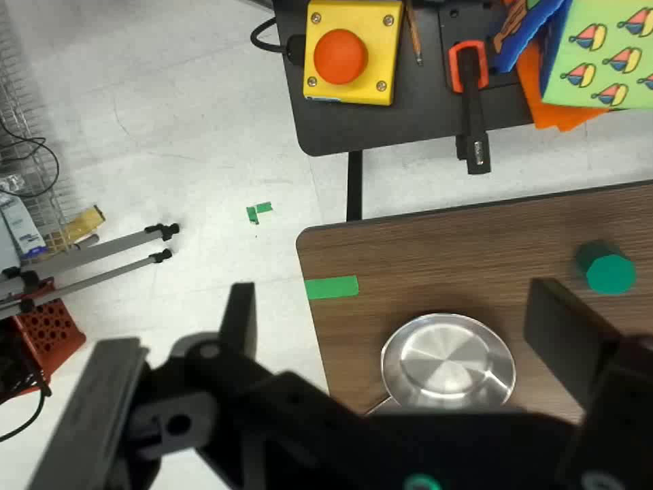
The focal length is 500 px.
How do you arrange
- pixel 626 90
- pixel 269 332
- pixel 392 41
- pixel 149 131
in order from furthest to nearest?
1. pixel 269 332
2. pixel 149 131
3. pixel 392 41
4. pixel 626 90

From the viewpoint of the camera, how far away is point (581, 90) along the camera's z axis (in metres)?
0.36

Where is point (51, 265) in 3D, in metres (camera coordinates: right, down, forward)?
(-0.652, 0.048, 1.157)

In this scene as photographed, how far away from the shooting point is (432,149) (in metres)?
1.22

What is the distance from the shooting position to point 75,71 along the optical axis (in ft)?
4.38

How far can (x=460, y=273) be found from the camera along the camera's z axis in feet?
1.75

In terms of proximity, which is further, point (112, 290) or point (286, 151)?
point (112, 290)

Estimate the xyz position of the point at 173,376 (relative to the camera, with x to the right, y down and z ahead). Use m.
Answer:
(-0.035, 0.030, 0.111)

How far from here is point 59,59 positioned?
1.33 m

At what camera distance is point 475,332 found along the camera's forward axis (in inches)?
21.03

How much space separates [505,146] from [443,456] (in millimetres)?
1201

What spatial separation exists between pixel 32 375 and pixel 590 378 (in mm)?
1741

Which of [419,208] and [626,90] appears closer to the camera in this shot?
[626,90]

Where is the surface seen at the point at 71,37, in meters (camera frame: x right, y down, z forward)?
(-0.678, -0.554, 1.304)

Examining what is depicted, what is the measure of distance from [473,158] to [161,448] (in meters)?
0.40

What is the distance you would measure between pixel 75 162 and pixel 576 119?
138.1cm

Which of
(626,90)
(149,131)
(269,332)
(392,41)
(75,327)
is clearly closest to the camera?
(626,90)

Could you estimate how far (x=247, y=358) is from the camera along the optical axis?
4.45 inches

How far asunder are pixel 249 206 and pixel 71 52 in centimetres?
63.2

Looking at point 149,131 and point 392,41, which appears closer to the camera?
point 392,41

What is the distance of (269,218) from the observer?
4.492 ft

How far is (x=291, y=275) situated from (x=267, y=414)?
1330 mm

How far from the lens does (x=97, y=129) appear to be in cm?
137.9
